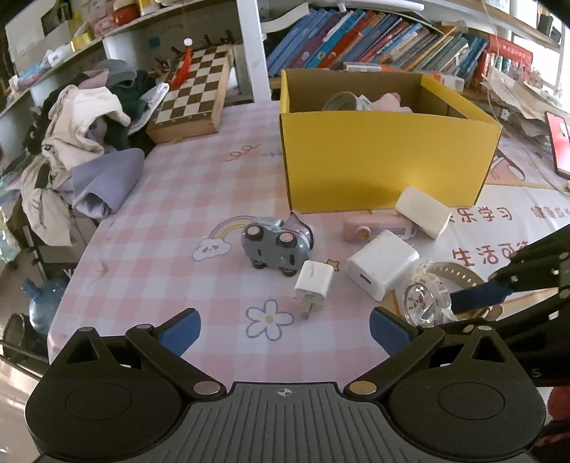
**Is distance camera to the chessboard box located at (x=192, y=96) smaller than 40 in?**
yes

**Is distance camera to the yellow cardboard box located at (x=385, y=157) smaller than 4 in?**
no

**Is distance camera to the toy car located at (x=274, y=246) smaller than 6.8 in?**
no

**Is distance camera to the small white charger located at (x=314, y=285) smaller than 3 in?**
no

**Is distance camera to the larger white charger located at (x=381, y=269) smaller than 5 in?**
no

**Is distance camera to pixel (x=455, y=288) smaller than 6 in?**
no

